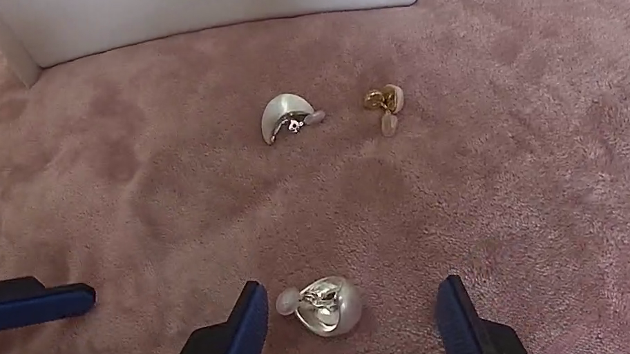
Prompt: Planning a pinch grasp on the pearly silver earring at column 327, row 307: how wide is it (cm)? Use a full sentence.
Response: The real width of the pearly silver earring at column 327, row 307 is roughly 2.1 centimetres.

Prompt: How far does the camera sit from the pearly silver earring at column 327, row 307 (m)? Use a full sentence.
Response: The estimated depth of the pearly silver earring at column 327, row 307 from the camera is 0.126 metres.

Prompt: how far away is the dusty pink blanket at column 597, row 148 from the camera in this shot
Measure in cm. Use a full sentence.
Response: The distance from the camera to the dusty pink blanket at column 597, row 148 is 15.5 centimetres.

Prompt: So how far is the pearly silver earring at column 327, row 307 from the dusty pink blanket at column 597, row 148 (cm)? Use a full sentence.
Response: The segment joining the pearly silver earring at column 327, row 307 and the dusty pink blanket at column 597, row 148 has a length of 12.4 centimetres.

